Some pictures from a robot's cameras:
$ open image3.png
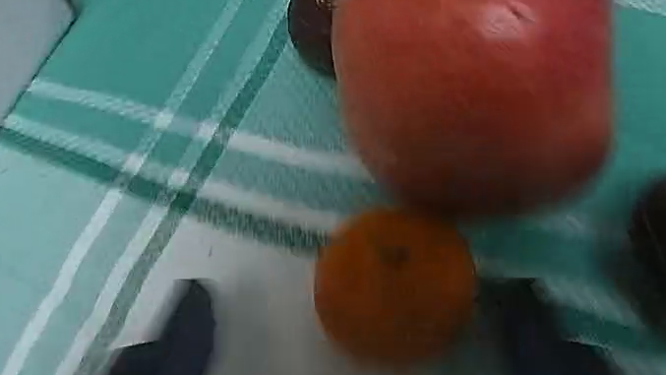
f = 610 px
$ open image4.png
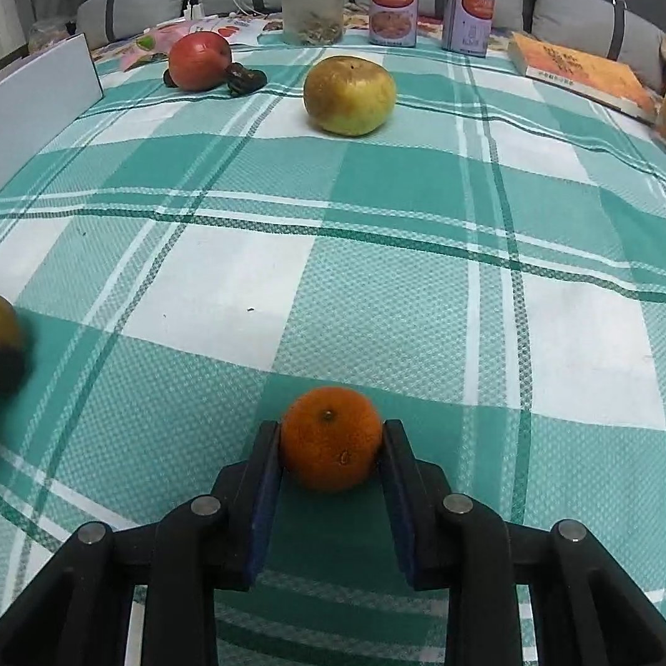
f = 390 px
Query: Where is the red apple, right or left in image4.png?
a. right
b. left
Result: b
